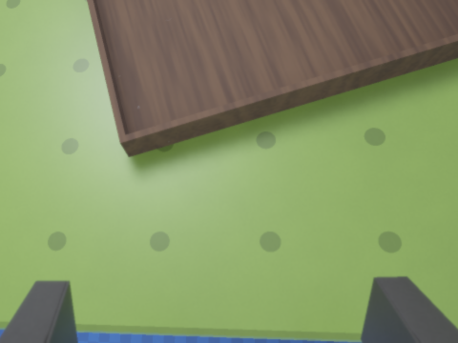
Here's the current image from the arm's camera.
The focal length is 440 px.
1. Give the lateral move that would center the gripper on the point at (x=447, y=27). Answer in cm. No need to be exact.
Right: 9 centimeters.
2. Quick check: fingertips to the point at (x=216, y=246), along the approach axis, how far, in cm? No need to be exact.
5 centimeters.
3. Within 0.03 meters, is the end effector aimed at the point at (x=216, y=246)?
Yes.
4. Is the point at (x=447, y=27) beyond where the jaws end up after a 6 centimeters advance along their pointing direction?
Yes.
